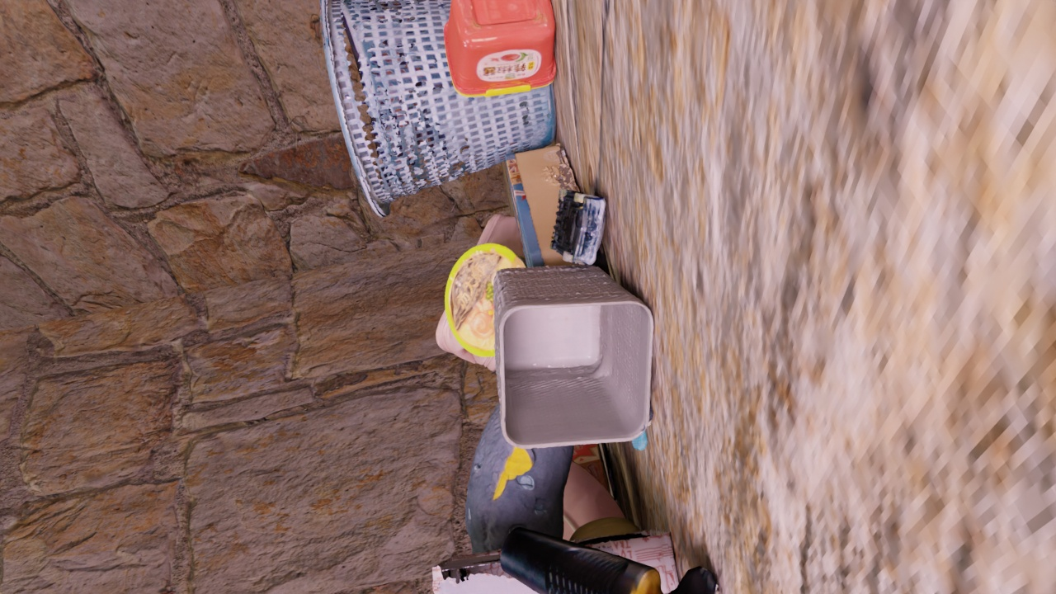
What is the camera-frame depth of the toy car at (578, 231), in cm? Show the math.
Edges: (584, 193), (573, 263)
Real size parallel to the image plane ≈ 5.1 cm
Size in pixels = √((584 − 573)² + (263 − 193)²) = 71 px
Focal length ≈ 760 px
Distance = focal length × real size ÷ size in pixels = 760 × 5.1 ÷ 71 = 54.6 cm
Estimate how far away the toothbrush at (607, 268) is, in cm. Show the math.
Edges: (596, 253), (653, 413)
Real size parallel to the image plane ≈ 12.4 cm
Size in pixels = √((653 − 596)² + (413 − 253)²) = 170 px
Distance = focal length × real size ÷ size in pixels = 760 × 12.4 ÷ 170 = 55.4 cm
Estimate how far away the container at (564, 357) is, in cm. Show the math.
Edges: (572, 266), (572, 446)
Real size parallel to the image plane ≈ 11.8 cm
Size in pixels = 446 − 266 = 180 px
Distance = focal length × real size ÷ size in pixels = 760 × 11.8 ÷ 180 = 49.8 cm
